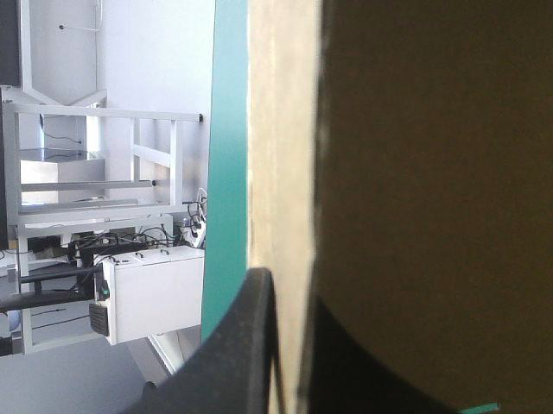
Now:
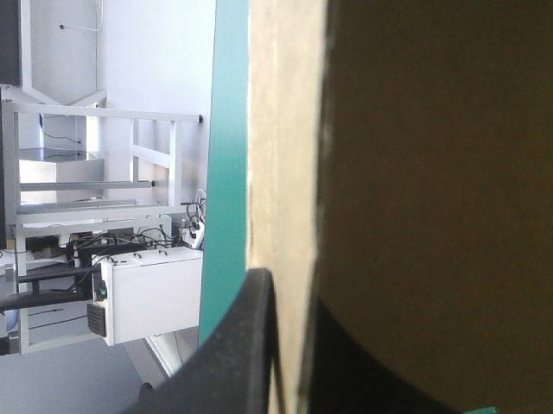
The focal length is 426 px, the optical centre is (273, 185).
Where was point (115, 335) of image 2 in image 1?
[117, 334]
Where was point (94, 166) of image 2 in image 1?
[95, 166]
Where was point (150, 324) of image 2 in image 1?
[153, 323]
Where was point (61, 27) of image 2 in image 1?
[61, 27]
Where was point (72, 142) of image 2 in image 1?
[72, 142]
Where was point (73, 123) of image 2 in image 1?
[73, 123]
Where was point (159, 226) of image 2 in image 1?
[160, 225]
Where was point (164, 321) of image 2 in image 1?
[166, 320]
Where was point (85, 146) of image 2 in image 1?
[85, 146]
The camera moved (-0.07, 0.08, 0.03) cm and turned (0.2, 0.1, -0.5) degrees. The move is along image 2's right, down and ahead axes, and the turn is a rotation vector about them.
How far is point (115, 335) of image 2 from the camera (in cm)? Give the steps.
Match in image 1: (117, 334)
Lens distortion: small
Without the rotation = (117, 334) rotated by (-0.2, -0.1, 0.5) degrees = (115, 334)
Shift in y = 334 − 335 = -1 px, too small to triangulate
Depth by eye ≈ 242.9 cm
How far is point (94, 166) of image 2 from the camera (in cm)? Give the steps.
Match in image 1: (95, 166)
Lens distortion: small
Without the rotation = (95, 166) rotated by (-0.2, -0.1, 0.5) degrees = (94, 166)
Shift in x = 94 − 94 = 0 px, too small to triangulate
Depth by eye ≈ 413.8 cm
